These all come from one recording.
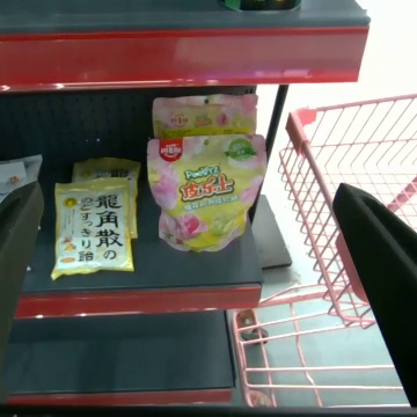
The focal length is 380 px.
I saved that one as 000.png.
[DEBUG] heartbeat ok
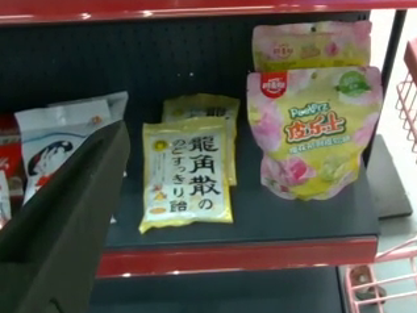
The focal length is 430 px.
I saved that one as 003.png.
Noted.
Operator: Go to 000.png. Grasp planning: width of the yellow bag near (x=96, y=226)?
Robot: ~121 mm
